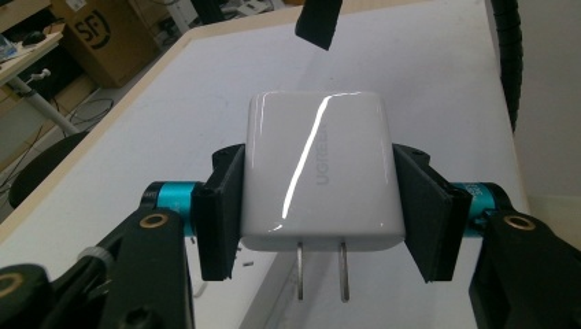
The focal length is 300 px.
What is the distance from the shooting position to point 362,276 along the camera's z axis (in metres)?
0.199

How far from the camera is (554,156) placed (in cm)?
83.4

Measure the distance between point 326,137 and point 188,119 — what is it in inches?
13.34

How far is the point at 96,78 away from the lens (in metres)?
2.267

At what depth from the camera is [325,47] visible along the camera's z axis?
0.605 ft

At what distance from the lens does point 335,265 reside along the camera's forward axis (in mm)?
210

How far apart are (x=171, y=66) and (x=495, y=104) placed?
0.500 meters

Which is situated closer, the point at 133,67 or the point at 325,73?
the point at 325,73

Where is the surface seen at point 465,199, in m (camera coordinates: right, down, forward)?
(0.040, 0.008, 0.068)

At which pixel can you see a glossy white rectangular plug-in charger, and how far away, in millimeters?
(319, 176), 90 millimeters

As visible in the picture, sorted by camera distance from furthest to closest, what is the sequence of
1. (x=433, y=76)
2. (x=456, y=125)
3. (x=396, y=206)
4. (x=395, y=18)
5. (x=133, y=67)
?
1. (x=133, y=67)
2. (x=395, y=18)
3. (x=433, y=76)
4. (x=456, y=125)
5. (x=396, y=206)

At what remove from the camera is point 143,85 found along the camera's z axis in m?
0.522

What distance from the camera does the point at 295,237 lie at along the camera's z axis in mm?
84

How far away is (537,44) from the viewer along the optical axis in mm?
1148

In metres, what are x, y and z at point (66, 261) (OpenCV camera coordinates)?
(-0.222, 0.096, 0.292)

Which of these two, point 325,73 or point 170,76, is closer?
point 325,73

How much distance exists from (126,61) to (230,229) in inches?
104.17

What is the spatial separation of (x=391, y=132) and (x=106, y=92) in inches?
100.03
